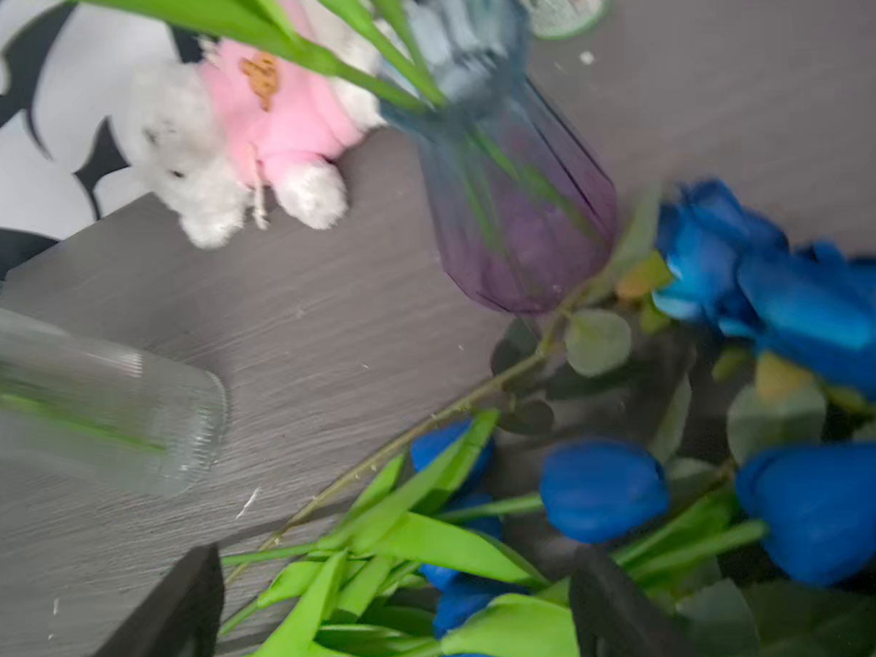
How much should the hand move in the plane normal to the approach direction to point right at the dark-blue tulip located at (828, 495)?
4.6in to the right; 0.9in down

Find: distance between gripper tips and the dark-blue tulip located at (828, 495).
Approximately 4.9in

